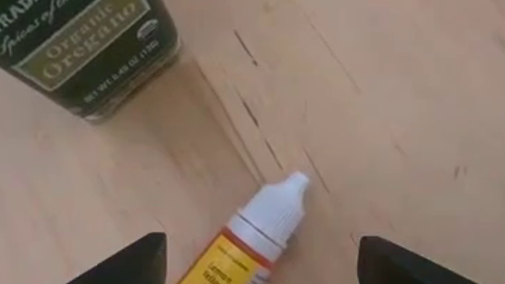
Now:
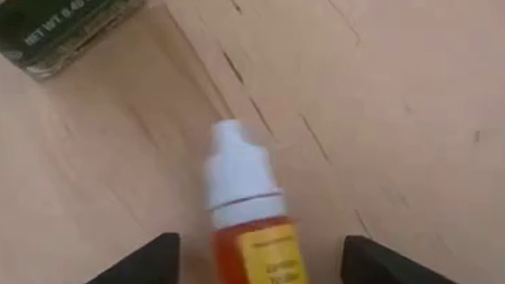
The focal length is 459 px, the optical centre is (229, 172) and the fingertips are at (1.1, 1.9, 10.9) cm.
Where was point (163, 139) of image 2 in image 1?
[192, 172]
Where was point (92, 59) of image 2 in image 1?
[136, 104]
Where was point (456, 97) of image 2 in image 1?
[440, 136]
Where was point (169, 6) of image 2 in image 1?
[198, 60]
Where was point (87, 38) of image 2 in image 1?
[132, 90]
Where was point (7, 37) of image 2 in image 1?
[72, 98]
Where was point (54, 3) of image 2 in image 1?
[106, 72]
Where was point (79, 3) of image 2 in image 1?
[125, 69]
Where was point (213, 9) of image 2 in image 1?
[233, 62]
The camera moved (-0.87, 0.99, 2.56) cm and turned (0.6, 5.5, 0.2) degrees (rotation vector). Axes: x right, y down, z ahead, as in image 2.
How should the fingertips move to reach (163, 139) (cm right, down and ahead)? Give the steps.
In image 1: (192, 172)
Lens distortion: small
Corrected for the turn = (192, 172) rotated by (-0.6, -5.5, -0.2) degrees = (147, 177)
Shift in y = 177 - 139 = 38 px
Pixels from centre = 177 - 172 = 5 px
Depth = (focal length × move down - pixels from centre × move ahead) / shift = (459 × 0.99 - 5 × 2.56) / 38 = (454.41 - 12.8) / 38 = 441.61 / 38 = 11.6 cm
Right of the camera = (x - centre x) × depth / focal length = (163 - 229) × 11.6 / 459 = -1.7 cm
Down from the camera = (y - centre y) × depth / focal length = (139 - 172) × 11.6 / 459 = -0.8 cm
From the fingertips = (right, down, depth) - fingertips = (-1.7, -0.8, 11.6) - (1.1, 1.9, 10.9) = (-2.8, -2.7, 0.7) cm
Would closing now pinch that exact spot? no
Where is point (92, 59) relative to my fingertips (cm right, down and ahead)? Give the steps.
In image 1: (136, 104)
Lens distortion: small
Corrected for the turn = (136, 104) rotated by (-0.6, -5.5, -0.2) degrees = (89, 108)
Shift in y = 108 - 59 = 49 px
Pixels from centre = 108 - 172 = -64 px
Depth = (focal length × move down - pixels from centre × move ahead) / shift = (459 × 0.99 - (-64) × 2.56) / 49 = (454.41 - (-163.84)) / 49 = 618.25 / 49 = 12.6 cm
Right of the camera = (x - centre x) × depth / focal length = (92 - 229) × 12.6 / 459 = -3.8 cm
Down from the camera = (y - centre y) × depth / focal length = (59 - 172) × 12.6 / 459 = -3.1 cm
From the fingertips = (right, down, depth) - fingertips = (-3.8, -3.1, 12.6) - (1.1, 1.9, 10.9) = (-4.9, -5.0, 1.7) cm
Would closing now pinch that exact spot? no
